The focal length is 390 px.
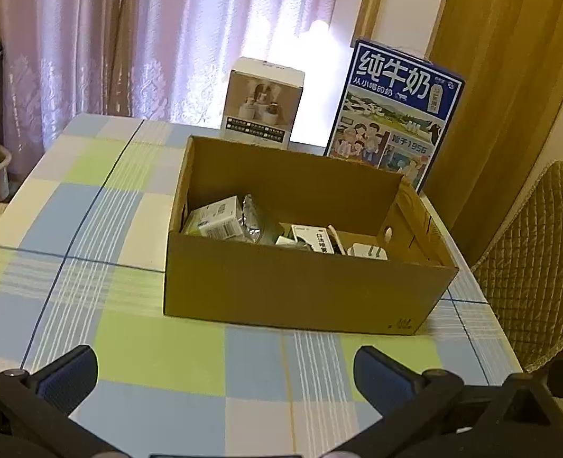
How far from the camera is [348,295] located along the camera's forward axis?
1.448ft

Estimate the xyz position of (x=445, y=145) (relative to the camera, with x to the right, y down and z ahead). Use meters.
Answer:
(0.419, -0.212, 0.921)

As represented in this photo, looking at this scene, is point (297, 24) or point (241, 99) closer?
point (241, 99)

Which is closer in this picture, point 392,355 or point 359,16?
point 392,355

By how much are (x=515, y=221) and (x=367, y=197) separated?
67.8 cm

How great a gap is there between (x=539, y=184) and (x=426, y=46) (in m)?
0.495

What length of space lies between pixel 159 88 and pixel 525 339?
1595 millimetres

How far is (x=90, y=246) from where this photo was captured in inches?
19.35

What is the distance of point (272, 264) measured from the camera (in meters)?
0.405

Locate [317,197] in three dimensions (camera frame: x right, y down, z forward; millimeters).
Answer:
(56, -50, 607)

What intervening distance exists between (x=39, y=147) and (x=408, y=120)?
5.352 ft

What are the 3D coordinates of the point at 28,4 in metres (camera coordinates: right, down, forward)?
(-1.012, -0.974, 1.189)

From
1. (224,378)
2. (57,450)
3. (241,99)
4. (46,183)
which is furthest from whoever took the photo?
(241,99)

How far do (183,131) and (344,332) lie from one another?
56.4 centimetres

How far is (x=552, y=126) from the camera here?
889 mm

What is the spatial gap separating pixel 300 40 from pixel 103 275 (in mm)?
1343

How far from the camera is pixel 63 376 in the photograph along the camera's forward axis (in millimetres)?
97

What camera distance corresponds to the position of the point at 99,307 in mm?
422

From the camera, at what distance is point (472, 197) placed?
1.021m

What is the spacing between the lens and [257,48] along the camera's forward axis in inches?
58.36

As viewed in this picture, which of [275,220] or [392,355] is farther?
[275,220]

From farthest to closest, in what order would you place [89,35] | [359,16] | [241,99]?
[89,35], [359,16], [241,99]

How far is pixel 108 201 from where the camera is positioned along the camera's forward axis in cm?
57.4
